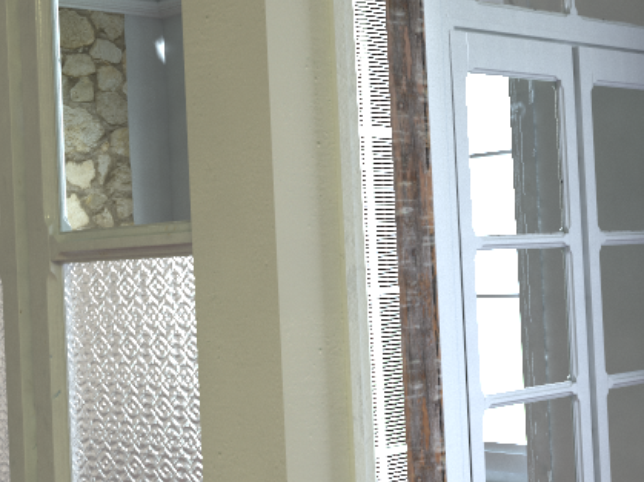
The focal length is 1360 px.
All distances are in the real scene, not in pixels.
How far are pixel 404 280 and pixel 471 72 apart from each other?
634 mm

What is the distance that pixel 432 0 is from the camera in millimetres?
3575

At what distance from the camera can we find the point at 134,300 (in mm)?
1680

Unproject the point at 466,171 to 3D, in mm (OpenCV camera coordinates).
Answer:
(388, -188, 3633)

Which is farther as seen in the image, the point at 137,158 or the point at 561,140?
the point at 561,140

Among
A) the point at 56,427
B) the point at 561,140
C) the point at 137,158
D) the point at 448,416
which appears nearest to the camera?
the point at 137,158

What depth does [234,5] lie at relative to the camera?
53.7 inches

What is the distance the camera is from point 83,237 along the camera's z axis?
175 centimetres

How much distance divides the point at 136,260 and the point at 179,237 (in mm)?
113

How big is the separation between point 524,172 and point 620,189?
45 centimetres

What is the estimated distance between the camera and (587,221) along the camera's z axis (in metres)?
3.97

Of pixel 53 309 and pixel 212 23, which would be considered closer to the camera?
pixel 212 23

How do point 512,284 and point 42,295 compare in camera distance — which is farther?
point 512,284

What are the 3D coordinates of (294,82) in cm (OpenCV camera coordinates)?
(-3, -16, 135)

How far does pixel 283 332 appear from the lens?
1.32 metres

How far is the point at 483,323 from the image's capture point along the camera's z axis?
3.67 meters

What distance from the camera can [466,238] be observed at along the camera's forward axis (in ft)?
11.9

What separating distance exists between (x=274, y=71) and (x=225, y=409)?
34cm

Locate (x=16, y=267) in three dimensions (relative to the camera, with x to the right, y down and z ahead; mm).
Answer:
(-410, 36, 1865)

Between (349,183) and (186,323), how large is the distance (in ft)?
1.07

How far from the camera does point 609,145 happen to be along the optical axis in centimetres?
408

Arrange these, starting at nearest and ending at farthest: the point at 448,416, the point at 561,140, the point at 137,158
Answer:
the point at 137,158 → the point at 448,416 → the point at 561,140

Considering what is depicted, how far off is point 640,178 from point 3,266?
2.71m
